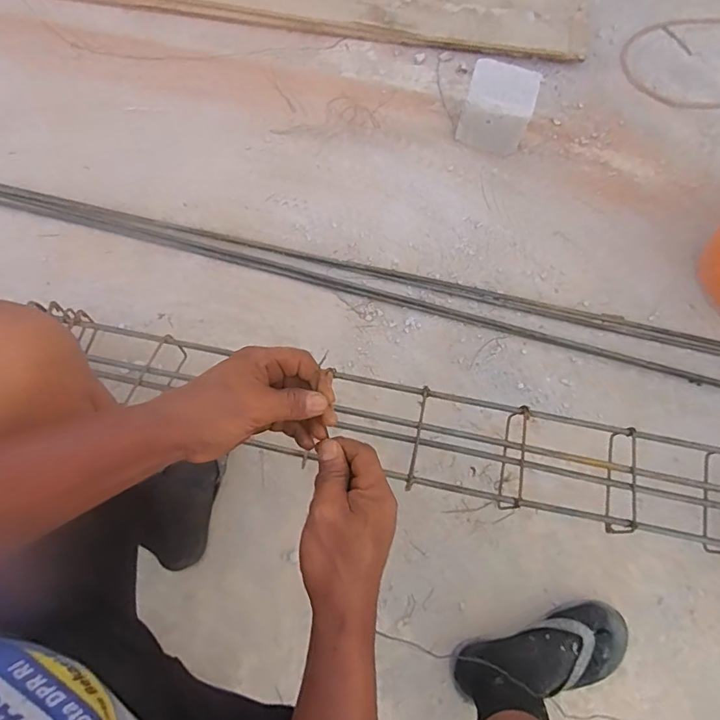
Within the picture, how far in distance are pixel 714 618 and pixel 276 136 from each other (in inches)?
48.01

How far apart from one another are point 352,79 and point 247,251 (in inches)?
20.44

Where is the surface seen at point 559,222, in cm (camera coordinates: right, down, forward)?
(41.6, -28.7, 102.8)

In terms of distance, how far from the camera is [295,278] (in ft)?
3.143

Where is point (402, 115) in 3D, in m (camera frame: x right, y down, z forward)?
(0.098, -0.563, 1.133)

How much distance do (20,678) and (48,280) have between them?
34.40 inches

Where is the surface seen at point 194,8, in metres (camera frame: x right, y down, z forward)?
(-0.434, -0.922, 1.291)

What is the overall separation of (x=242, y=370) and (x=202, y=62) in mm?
1148

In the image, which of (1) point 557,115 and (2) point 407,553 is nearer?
(2) point 407,553

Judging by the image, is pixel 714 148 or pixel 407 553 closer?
pixel 407 553

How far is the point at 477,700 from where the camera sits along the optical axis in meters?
0.713

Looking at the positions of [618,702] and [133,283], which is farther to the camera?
[133,283]

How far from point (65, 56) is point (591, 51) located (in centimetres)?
126.1

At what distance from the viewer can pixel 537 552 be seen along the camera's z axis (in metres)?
0.809

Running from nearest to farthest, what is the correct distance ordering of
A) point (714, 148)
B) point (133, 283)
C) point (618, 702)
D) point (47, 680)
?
point (47, 680)
point (618, 702)
point (133, 283)
point (714, 148)

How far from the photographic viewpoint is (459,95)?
1.152 meters

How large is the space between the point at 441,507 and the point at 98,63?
4.249ft

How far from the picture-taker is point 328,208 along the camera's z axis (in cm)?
102.6

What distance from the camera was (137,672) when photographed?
46.1cm

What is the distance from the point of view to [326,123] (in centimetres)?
109.9

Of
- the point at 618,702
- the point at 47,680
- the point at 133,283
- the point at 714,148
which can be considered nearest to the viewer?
the point at 47,680

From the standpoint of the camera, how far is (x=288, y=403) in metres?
0.375

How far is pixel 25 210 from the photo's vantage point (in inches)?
40.49
